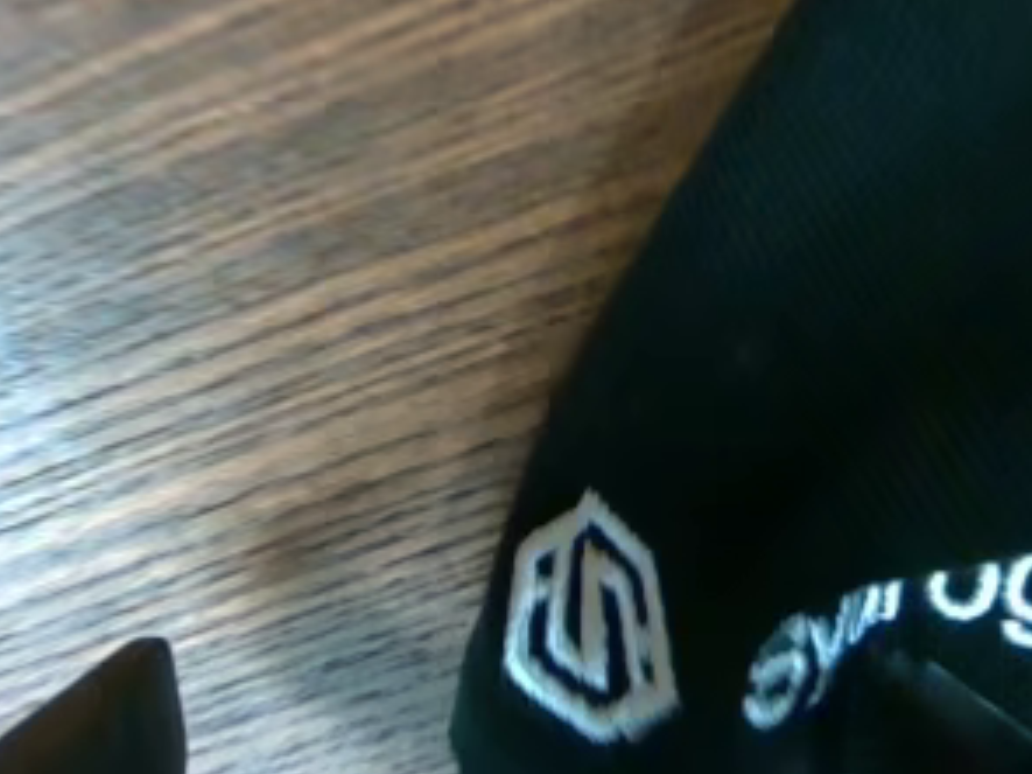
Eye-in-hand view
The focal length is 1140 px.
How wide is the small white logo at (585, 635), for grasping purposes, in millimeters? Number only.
12
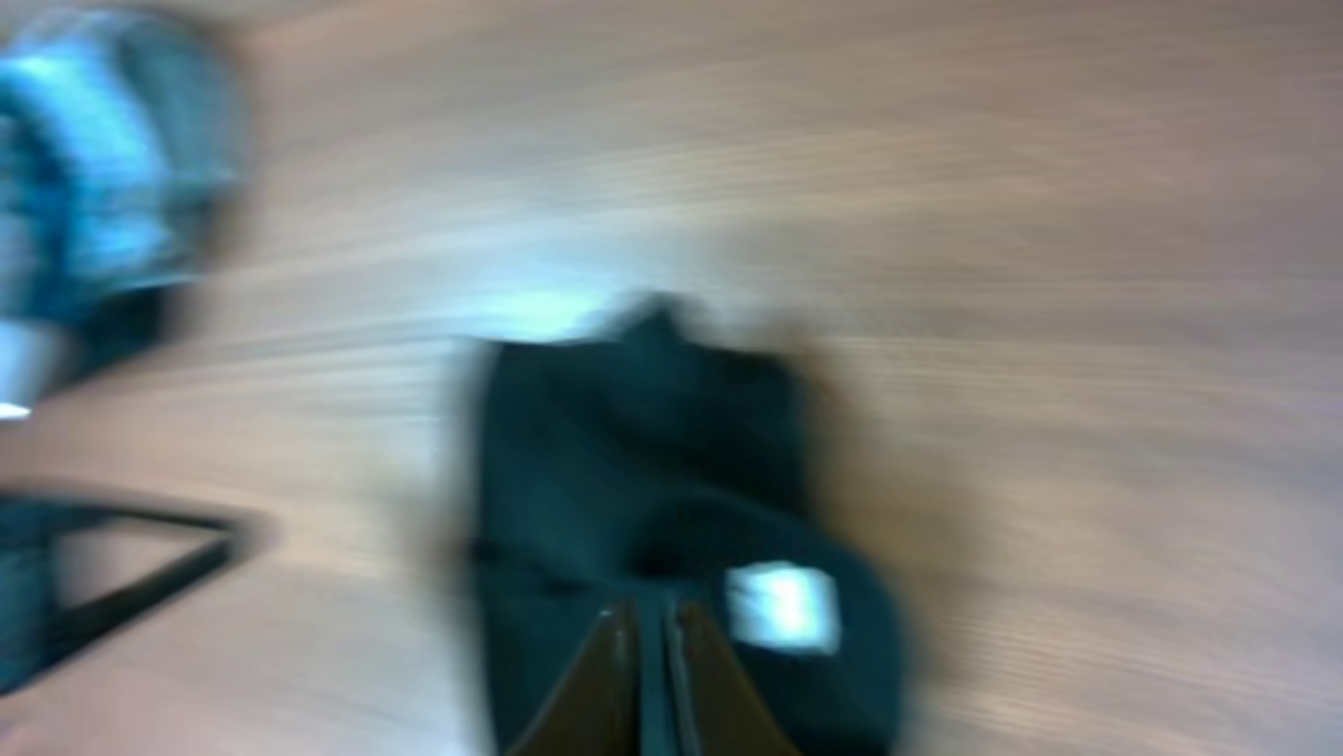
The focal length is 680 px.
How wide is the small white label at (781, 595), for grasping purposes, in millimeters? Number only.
41
